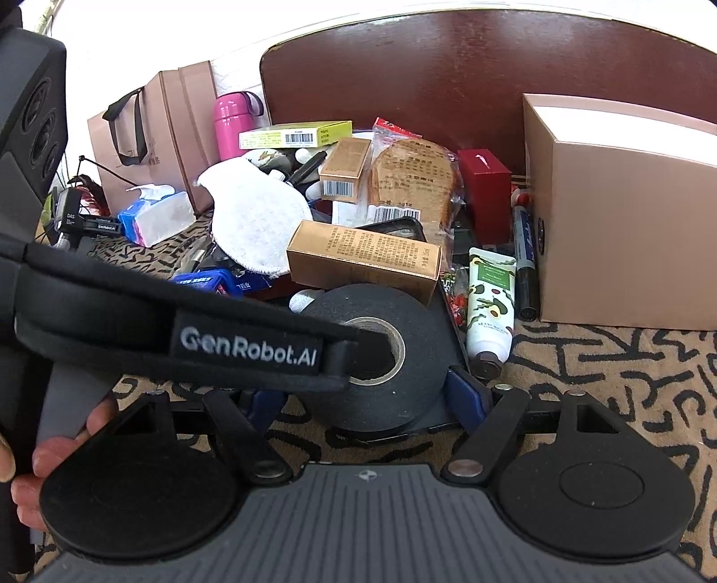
In the real scene, the surface at (x=580, y=382) and the surface at (x=393, y=43) are separated by 41.9 cm, point to point.
In the real scene, the surface at (x=411, y=445) and the surface at (x=293, y=437) are separated by 5.9 cm, point to point.
In the real scene, the surface at (x=144, y=63) and the surface at (x=236, y=173) are separated by 52.2 cm, point to point.
The z-distance from the camera to the surface at (x=293, y=437) is 15.5 cm.
The picture puts the surface at (x=144, y=63) at a depth of 46.2 cm.
Comparing the surface at (x=236, y=173) with the surface at (x=268, y=252), the nearer to the camera is the surface at (x=268, y=252).
